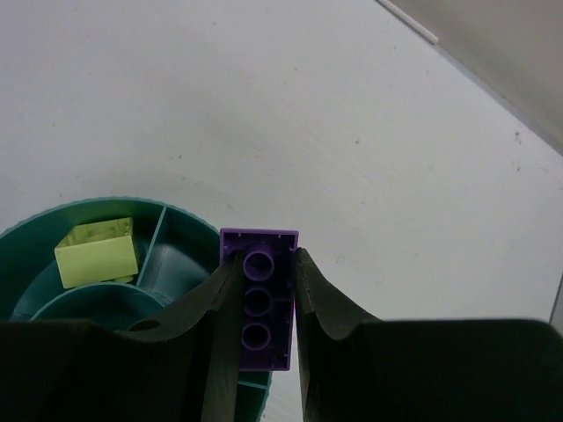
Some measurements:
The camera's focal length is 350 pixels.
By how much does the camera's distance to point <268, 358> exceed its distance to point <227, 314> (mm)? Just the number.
49

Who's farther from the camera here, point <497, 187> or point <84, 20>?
point <497, 187>

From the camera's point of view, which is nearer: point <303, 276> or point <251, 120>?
point <303, 276>

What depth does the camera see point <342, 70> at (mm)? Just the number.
352

